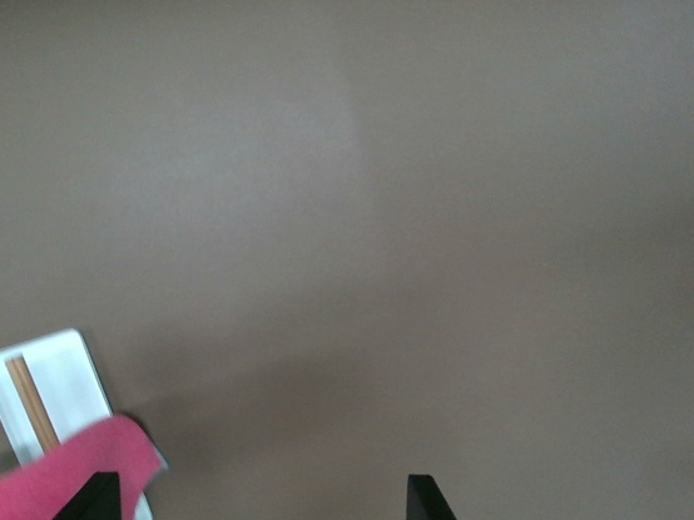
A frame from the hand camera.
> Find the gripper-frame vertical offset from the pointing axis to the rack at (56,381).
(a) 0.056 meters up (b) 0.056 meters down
b
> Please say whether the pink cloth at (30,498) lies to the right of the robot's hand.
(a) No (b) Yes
a
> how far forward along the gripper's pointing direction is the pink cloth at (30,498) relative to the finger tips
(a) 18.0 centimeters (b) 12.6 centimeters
a
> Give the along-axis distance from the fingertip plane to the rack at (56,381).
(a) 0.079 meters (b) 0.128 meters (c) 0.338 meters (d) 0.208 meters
c
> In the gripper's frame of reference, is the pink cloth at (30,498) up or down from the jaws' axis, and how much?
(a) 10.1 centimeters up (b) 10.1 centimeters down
b
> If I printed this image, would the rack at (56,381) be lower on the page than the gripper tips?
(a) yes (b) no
b
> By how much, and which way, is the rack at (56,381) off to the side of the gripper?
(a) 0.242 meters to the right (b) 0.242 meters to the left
b
